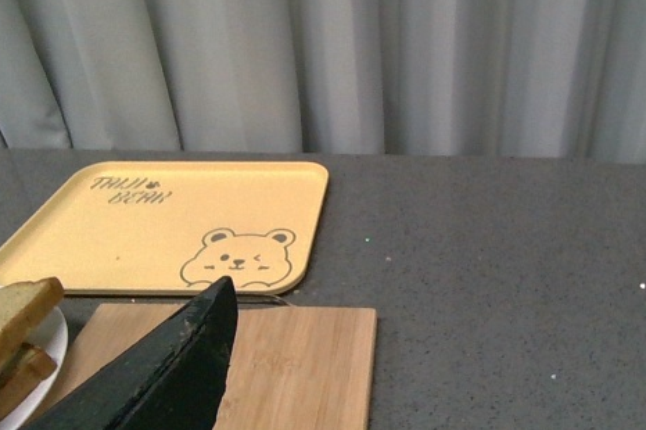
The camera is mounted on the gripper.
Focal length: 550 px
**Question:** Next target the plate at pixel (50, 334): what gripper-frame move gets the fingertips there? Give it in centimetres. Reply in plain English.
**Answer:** The arm brings its fingertips to the plate at pixel (50, 334) by translating the gripper 28.6cm left, 25.6cm down and 22.6cm forward.

